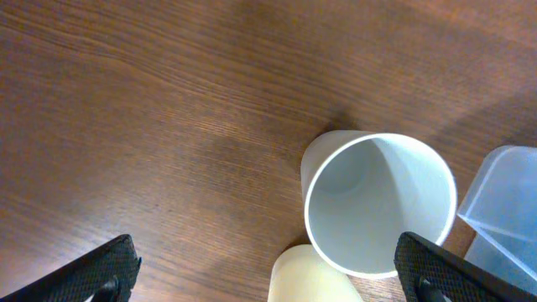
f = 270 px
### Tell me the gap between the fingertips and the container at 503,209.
Approximately 0.215 m.

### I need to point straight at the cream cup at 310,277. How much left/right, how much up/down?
Right: 0.028 m, down: 0.082 m.

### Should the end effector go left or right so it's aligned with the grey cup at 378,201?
Right.

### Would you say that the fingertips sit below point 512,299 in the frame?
No.

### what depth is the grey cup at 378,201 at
Approximately 0.193 m.

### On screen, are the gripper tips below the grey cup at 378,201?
Yes.

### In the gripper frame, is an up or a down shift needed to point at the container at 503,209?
Down.

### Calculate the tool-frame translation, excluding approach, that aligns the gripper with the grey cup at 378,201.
Right: 0.078 m, down: 0.045 m.

